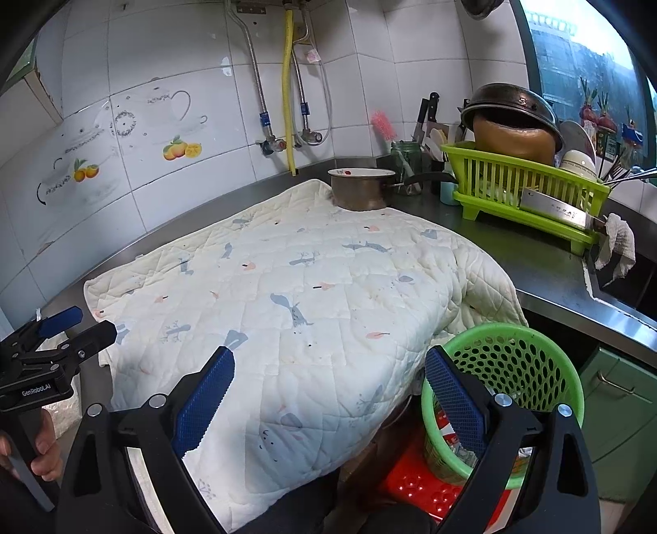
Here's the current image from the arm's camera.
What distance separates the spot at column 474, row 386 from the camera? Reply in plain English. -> Looks like 76 millimeters.
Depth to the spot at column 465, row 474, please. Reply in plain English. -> Close to 185 millimeters.
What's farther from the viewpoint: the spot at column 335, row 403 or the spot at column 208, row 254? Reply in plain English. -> The spot at column 208, row 254, I'd say.
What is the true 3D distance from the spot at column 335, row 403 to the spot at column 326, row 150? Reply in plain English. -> Estimated: 793 millimeters.
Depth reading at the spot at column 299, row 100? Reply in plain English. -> Roughly 614 millimeters.
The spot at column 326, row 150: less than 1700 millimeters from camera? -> yes
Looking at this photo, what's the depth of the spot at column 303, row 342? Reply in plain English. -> 304 millimeters.
